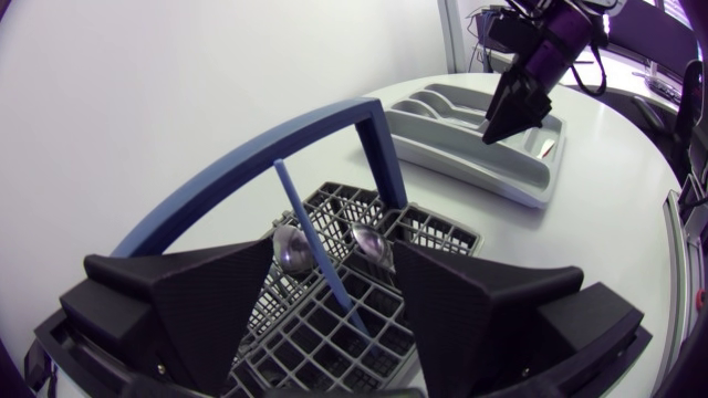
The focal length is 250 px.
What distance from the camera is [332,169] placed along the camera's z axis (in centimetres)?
47.1

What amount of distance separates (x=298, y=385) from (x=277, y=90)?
2.090ft

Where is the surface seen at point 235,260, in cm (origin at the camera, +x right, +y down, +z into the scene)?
(-3.5, 2.6, 7.2)

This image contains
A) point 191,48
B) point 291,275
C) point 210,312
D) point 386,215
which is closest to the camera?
point 210,312

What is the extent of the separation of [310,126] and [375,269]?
9.6cm

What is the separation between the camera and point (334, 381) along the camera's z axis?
0.308 feet

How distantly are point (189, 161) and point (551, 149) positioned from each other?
2.478 ft

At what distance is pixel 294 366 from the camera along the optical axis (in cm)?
10.9

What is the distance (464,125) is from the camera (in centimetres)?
43.8

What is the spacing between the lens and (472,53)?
118.3cm

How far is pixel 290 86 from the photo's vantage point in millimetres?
633

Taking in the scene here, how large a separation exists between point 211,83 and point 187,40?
0.404ft

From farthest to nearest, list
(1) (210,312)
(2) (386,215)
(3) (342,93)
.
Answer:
1. (3) (342,93)
2. (2) (386,215)
3. (1) (210,312)

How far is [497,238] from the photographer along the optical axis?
259 mm

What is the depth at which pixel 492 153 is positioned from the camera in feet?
1.14

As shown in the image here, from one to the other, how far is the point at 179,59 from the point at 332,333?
0.57 metres

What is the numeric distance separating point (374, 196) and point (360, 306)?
0.09 metres

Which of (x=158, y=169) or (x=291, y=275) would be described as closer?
(x=291, y=275)

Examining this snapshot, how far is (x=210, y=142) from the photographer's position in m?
0.53

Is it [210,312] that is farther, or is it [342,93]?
[342,93]

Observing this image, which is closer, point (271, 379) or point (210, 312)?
point (210, 312)

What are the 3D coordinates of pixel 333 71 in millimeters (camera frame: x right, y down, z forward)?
(-31, -331, 711)

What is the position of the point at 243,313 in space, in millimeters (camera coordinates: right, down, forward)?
(-36, 48, 76)
